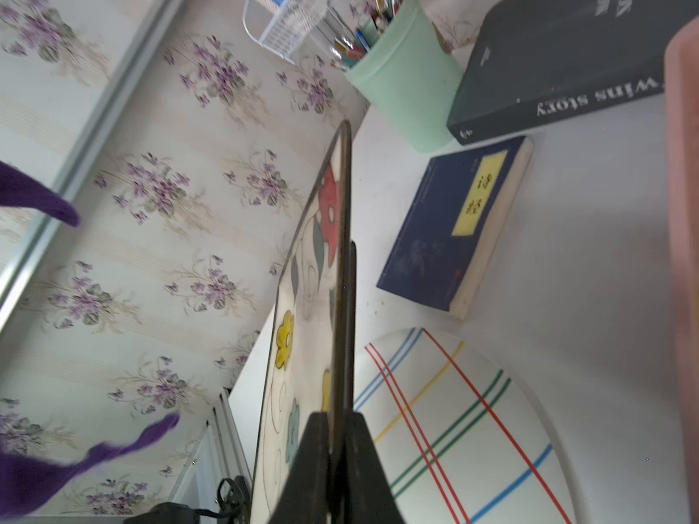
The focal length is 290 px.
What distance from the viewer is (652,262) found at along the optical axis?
0.213 meters

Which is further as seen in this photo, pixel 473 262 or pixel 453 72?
pixel 453 72

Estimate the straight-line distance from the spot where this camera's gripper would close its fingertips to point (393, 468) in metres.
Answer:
0.235

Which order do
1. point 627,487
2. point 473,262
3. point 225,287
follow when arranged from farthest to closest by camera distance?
1. point 225,287
2. point 473,262
3. point 627,487

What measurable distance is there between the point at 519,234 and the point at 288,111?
52.1cm

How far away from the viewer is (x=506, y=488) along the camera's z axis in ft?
0.714

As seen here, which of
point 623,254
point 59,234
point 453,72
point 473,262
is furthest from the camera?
point 59,234

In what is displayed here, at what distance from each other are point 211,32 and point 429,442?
675 millimetres

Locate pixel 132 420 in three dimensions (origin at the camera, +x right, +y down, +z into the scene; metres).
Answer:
(-0.434, 0.295, 0.558)

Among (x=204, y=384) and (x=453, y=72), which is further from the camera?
(x=204, y=384)

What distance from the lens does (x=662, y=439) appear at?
0.179m

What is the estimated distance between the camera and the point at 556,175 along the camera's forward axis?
0.942 ft

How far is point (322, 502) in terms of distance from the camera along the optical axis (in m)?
0.064

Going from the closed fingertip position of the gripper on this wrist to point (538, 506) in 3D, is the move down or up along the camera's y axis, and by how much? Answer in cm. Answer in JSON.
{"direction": "down", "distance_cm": 10.0}

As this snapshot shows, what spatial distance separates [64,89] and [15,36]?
2.85 inches

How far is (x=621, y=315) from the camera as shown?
0.214m

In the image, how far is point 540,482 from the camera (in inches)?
8.12

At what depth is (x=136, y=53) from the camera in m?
0.437

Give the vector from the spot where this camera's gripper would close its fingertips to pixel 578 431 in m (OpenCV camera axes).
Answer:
(0.155, 0.054, 0.110)

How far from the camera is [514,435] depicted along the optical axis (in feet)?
0.746

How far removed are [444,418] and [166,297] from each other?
535mm

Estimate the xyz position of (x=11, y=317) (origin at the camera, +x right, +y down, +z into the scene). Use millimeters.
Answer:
(-523, 80, 419)

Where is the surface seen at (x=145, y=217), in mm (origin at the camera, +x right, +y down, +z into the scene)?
(-376, -77, 515)

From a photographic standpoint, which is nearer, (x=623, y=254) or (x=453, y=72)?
(x=623, y=254)

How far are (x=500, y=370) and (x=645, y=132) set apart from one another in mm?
211

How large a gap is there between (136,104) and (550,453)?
2.222ft

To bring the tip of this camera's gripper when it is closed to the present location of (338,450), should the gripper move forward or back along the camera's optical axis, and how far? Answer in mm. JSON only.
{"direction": "back", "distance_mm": 18}
